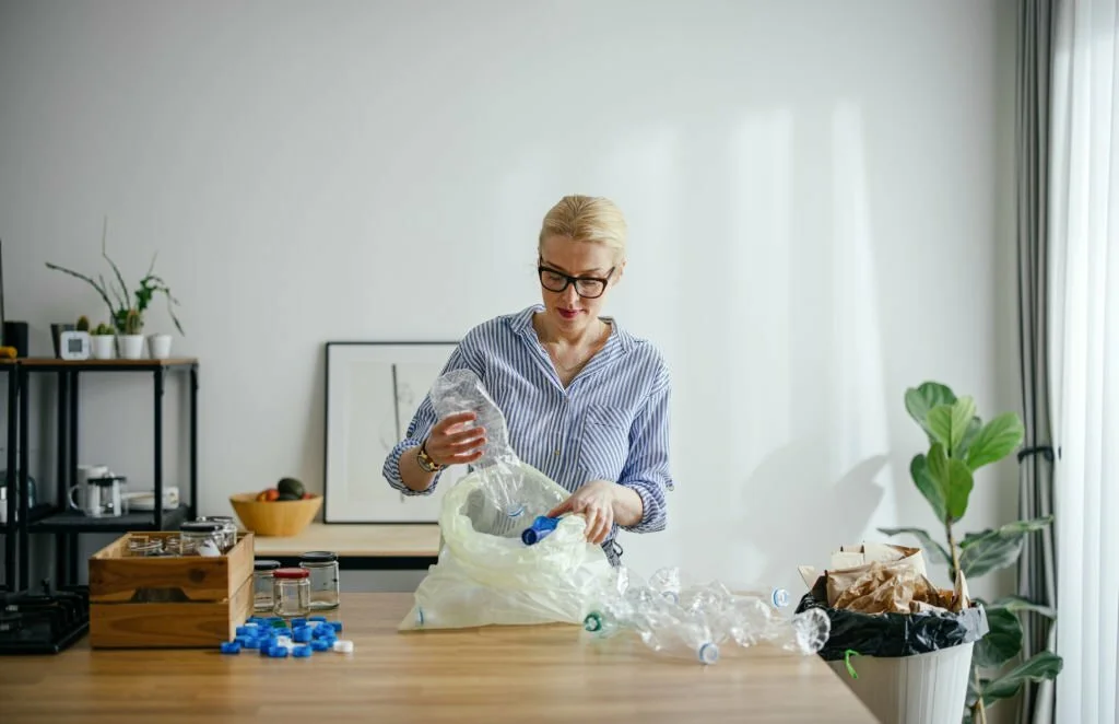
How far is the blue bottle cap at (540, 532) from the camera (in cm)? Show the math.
Edge pixels: (523, 543), (557, 516)
Real size ~ 8.0 cm
Size in the image = sqrt((557 - 523)**2 + (543 - 516)**2) = 43 px
Focal length ~ 1130 px
Distance from the camera = focal length * real size / size in the image = 1130 * 8.0 / 43 = 210.2 cm
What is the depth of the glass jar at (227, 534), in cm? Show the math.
Edge pixels: (201, 516), (226, 552)
Real size ~ 8.1 cm
Size in the image = sqrt((226 - 201)**2 + (552 - 516)**2) = 44 px
Distance from the camera = focal length * real size / size in the image = 1130 * 8.1 / 44 = 208.0 cm
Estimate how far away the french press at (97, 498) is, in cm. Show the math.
Edge pixels: (69, 496), (122, 496)
Real size ~ 18.2 cm
Size in the image = 122 - 69 = 53 px
Distance from the camera = focal length * real size / size in the image = 1130 * 18.2 / 53 = 388.0 cm
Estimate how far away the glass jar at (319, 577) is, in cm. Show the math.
Edge pixels: (317, 550), (323, 610)
Real size ~ 12.1 cm
Size in the image = sqrt((323 - 317)**2 + (610 - 550)**2) = 60 px
Distance from the camera = focal length * real size / size in the image = 1130 * 12.1 / 60 = 227.9 cm
